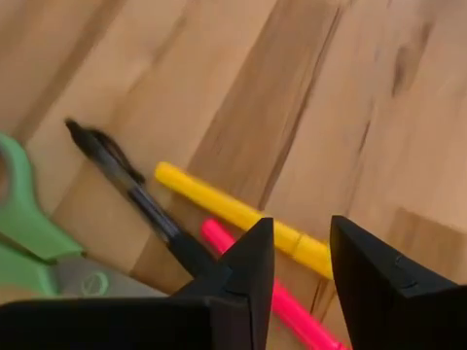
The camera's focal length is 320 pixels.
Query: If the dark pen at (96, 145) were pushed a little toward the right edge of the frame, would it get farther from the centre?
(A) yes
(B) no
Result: (B) no
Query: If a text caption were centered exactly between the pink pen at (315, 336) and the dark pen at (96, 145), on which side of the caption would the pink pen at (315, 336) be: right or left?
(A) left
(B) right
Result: (B) right
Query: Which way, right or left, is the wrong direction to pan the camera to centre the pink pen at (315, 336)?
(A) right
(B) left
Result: (B) left
